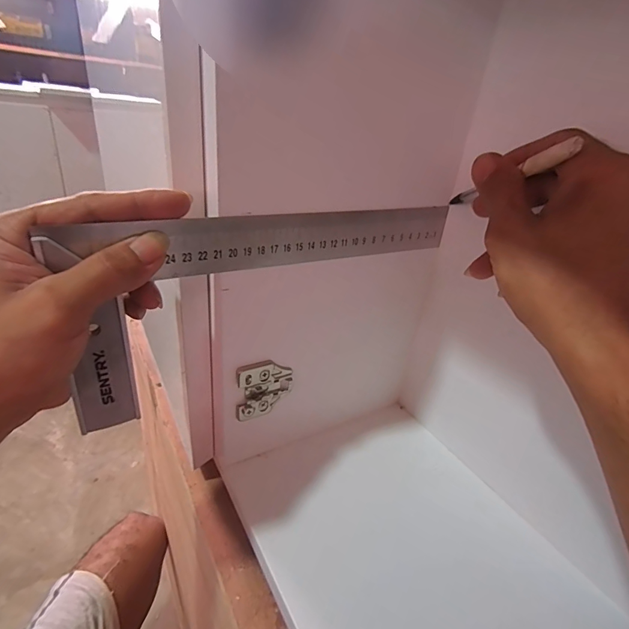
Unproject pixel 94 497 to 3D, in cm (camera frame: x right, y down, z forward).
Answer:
(-58.9, 49.1, 103.2)

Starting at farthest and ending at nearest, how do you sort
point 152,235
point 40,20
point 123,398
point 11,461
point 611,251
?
point 40,20, point 11,461, point 123,398, point 152,235, point 611,251

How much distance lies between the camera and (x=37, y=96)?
1556 mm

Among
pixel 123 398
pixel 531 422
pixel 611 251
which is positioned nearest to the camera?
pixel 611 251

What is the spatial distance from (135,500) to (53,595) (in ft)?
1.659

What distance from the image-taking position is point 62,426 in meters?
1.229

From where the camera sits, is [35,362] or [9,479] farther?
[9,479]

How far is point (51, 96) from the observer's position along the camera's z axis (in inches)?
63.47

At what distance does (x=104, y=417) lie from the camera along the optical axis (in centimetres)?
24.8

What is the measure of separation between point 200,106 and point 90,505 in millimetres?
1133

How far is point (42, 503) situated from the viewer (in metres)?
1.017

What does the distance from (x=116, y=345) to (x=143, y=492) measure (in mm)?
1022

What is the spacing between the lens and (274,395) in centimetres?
33.0

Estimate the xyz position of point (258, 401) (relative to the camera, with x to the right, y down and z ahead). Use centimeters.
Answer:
(-4.7, 7.3, 32.2)

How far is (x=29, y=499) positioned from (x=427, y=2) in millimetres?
1328

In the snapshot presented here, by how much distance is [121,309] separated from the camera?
224 millimetres

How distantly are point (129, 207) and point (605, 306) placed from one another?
0.241 meters

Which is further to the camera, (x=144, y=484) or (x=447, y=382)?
(x=144, y=484)

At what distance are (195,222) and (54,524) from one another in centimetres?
111.0

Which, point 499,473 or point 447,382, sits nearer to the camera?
point 499,473

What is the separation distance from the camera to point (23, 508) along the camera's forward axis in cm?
99.5

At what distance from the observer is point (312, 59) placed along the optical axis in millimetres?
242

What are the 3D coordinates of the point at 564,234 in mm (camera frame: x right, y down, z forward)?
(121, -39, 187)
